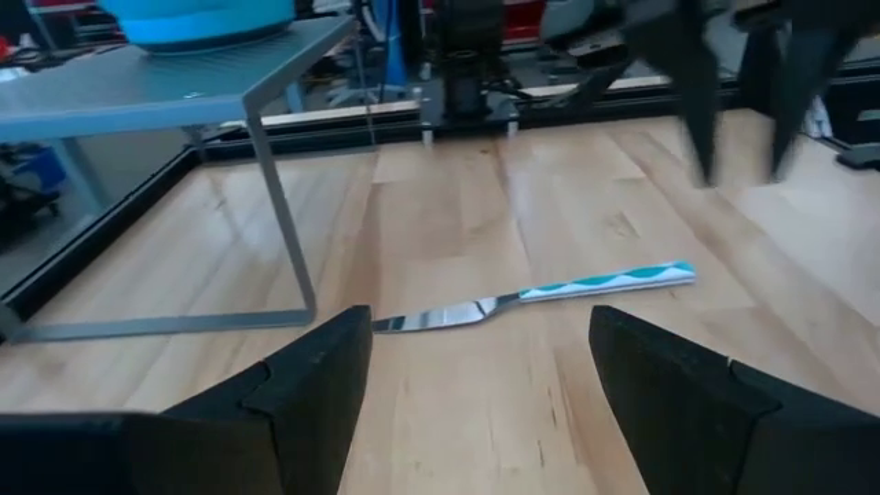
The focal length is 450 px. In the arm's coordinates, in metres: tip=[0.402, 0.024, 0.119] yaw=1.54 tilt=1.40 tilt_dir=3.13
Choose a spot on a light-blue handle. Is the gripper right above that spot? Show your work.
Light-blue handle: at (547, 292)
Going straight down, the gripper lands: below the image
Offset right in the image ~ 0.049 m
Offset up in the image ~ 0.162 m
Image right, in the arm's axes = (cos(yaw), sin(yaw)) = (cos(1.54), sin(1.54)) = (0.031, 1.000)
Image up, in the arm's axes = (-sin(yaw), cos(yaw)) = (-1.000, 0.031)
Move = offset right * image right + offset up * image up = 0.049 * (0.031, 1.000) + 0.162 * (-1.000, 0.031) = (-0.160, 0.054) m
New position = tip + move = (0.402, 0.024) + (-0.160, 0.054) = (0.242, 0.078) m
Distance to move = sqrt((-0.160)**2 + 0.054**2) = 0.169 m
Lined up (within 0.02 m)? 0.169 >= 0.02, so no
